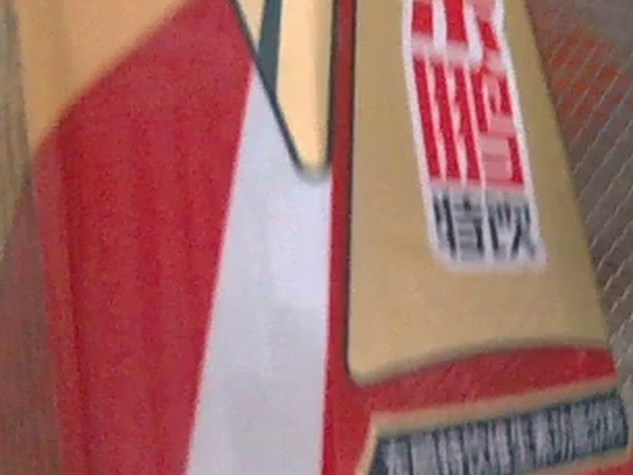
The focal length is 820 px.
> point <567, 239> or point <592, 193> nearer to camera
point <567, 239>
> point <441, 401> or point <555, 84> nearer to camera
point <441, 401>
> If I'm looking through this camera, how far away is point <468, 193> (cm)? Digits only.
7.1
> Need depth of point <94, 378> from the camera. Measure in cm. Digits only.
5.6
